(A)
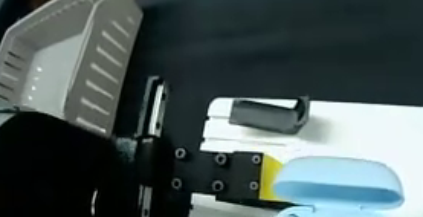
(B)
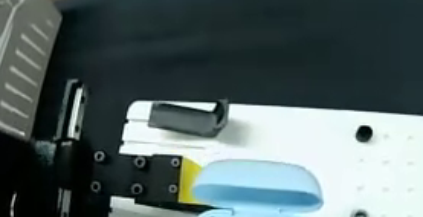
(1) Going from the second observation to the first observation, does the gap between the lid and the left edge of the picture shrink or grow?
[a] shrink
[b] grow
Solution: [b] grow
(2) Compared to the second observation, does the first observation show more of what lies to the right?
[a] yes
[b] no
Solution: [b] no
